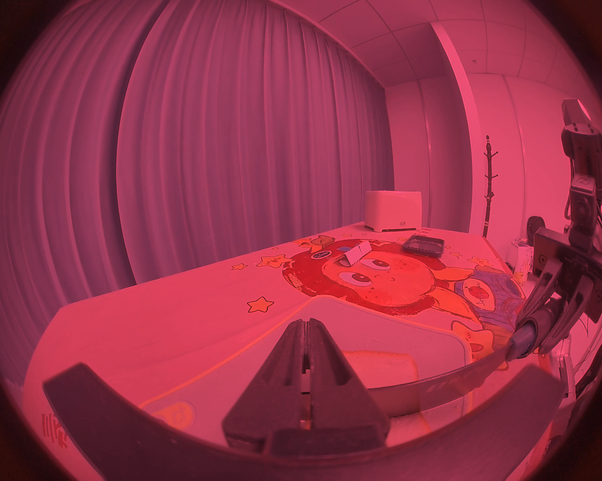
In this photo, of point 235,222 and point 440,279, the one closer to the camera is point 440,279.
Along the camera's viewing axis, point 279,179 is one hundred five centimetres out.
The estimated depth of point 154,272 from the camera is sixty centimetres.
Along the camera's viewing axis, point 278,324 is seventeen centimetres out.
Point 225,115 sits seventy-four centimetres from the camera.
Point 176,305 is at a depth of twenty centimetres.
